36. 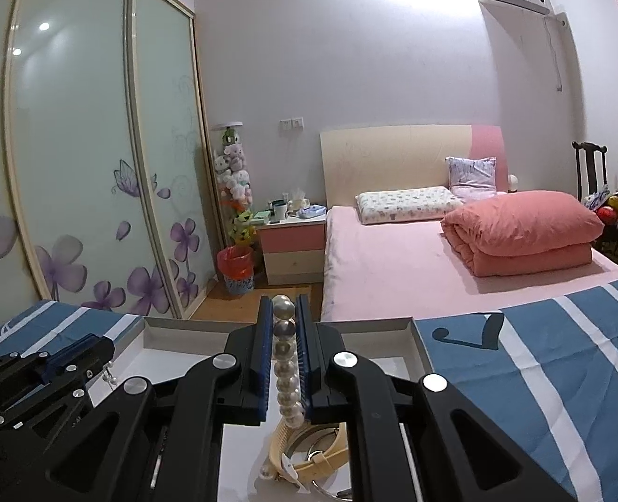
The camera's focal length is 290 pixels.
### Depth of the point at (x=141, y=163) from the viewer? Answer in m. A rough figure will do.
approx. 1.3 meters

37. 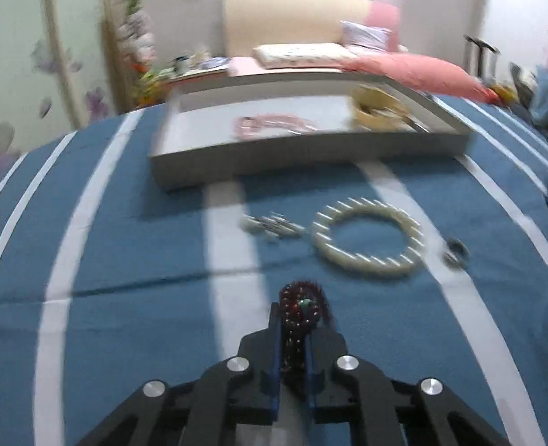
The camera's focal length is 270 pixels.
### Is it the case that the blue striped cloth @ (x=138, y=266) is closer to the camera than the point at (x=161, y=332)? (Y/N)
N

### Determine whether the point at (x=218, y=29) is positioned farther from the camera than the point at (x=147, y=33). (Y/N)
Y

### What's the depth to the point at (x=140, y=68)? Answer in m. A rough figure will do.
approx. 1.6 meters

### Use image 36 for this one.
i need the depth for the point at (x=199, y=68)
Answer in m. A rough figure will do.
approx. 1.9 meters

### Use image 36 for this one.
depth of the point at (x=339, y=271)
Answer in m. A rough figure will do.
approx. 1.2 meters

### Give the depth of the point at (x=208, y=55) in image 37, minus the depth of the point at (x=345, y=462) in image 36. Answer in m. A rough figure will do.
1.6 meters

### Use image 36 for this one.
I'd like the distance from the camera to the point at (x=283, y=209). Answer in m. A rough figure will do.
approx. 2.0 meters

